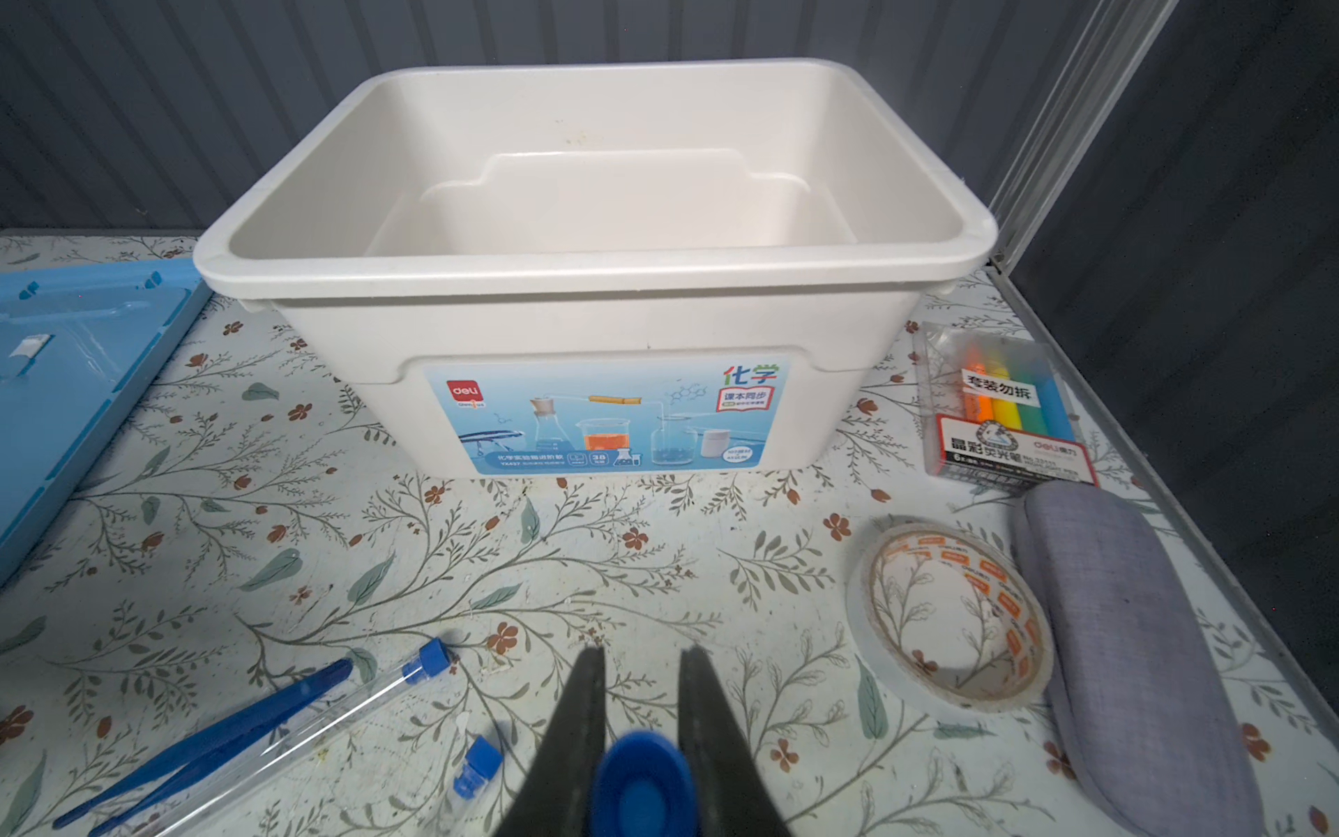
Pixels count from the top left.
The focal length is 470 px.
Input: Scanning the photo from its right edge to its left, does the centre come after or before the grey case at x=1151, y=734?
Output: after
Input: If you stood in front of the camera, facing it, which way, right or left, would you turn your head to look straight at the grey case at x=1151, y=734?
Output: left
